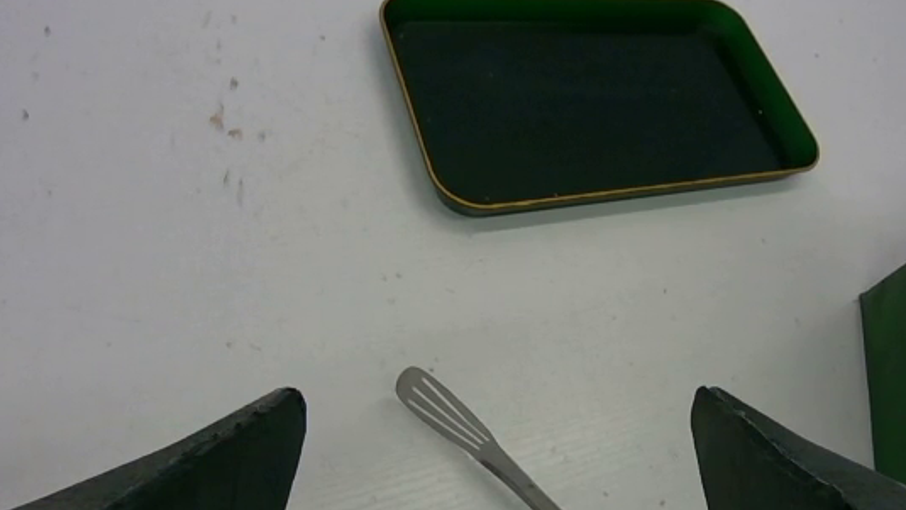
In this wrist-cam shot, is the rectangular tray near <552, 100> on the left or the right side of the fingers? Answer in a sentence.
Answer:
I'd say right.
Estimate how far from the lens the rectangular tray is. Answer in millimeters. Tell me briefly.
Answer:
472 millimetres, roughly.
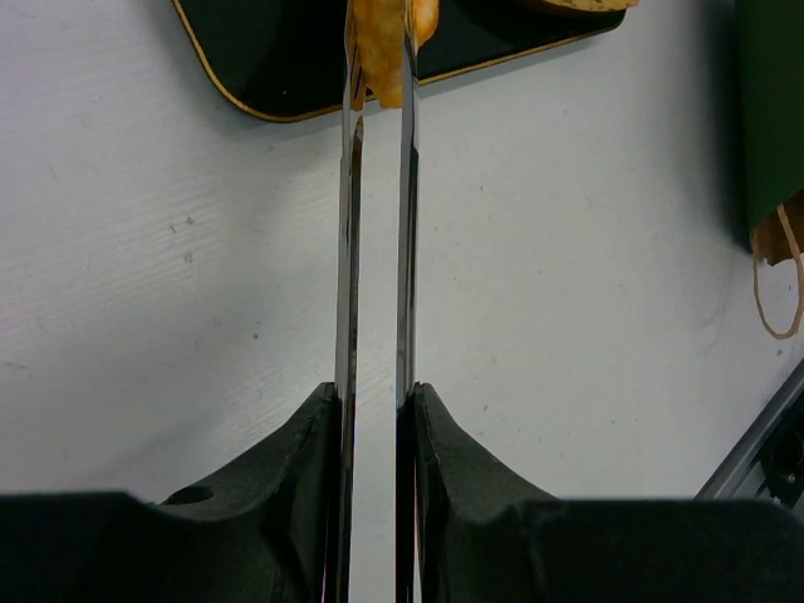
In this wrist-cam shot, is the green paper near <771, 24> on the left or the right side of the fingers? Answer in a sentence.
Answer:
I'd say right.
Estimate how far from the lens the green paper near <771, 24> is. Answer in millimeters. Tell me briefly.
Answer:
369 millimetres, roughly.
